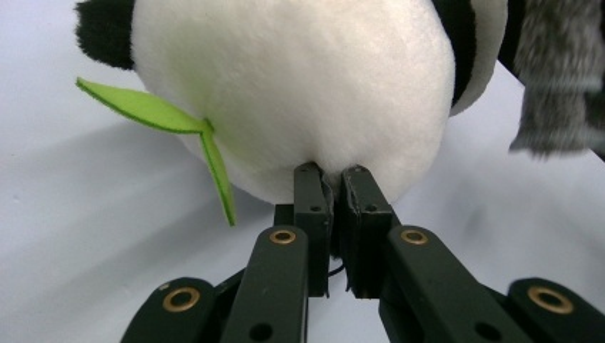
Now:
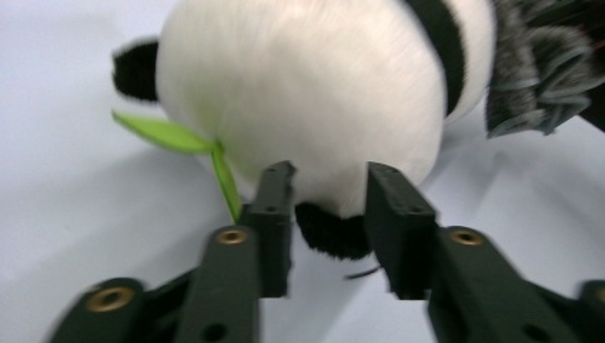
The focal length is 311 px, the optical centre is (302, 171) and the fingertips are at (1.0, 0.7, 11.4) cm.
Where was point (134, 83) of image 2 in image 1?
[104, 40]
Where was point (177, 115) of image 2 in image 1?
[158, 85]
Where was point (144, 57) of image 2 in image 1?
[118, 10]
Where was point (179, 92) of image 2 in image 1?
[161, 57]
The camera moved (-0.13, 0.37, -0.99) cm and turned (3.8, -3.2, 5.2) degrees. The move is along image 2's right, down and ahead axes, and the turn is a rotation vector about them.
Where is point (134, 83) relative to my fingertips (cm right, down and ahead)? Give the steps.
In image 1: (104, 40)
Lens distortion: small, but the shift is too small to rely on once the turn is undone
Depth by eye ~ 13.2 cm
Right of the camera = (x - centre x) * depth / focal length = (134 - 302) * 13.2 / 311 = -7.1 cm
Down from the camera = (y - centre y) * depth / focal length = (83 - 171) * 13.2 / 311 = -3.7 cm
From the fingertips = (right, down, depth) - fingertips = (-7.1, -3.7, 13.2) - (1.0, 0.7, 11.4) = (-8.1, -4.4, 1.8) cm
If I closed now, would that point be between the fingertips? no
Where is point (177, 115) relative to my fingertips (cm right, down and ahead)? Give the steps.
In image 1: (158, 85)
Lens distortion: small
With the camera's turn undone = (158, 85) rotated by (-3.8, 3.2, -5.2) degrees = (175, 121)
Disparity in y = 121 - 115 = 6 px, too small to triangulate
Depth by eye ~ 12.3 cm
Right of the camera = (x - centre x) * depth / focal length = (177 - 302) * 12.3 / 311 = -4.9 cm
Down from the camera = (y - centre y) * depth / focal length = (115 - 171) * 12.3 / 311 = -2.2 cm
From the fingertips = (right, down, depth) - fingertips = (-4.9, -2.2, 12.3) - (1.0, 0.7, 11.4) = (-5.9, -2.9, 0.9) cm
If I closed now, would that point be between the fingertips? no
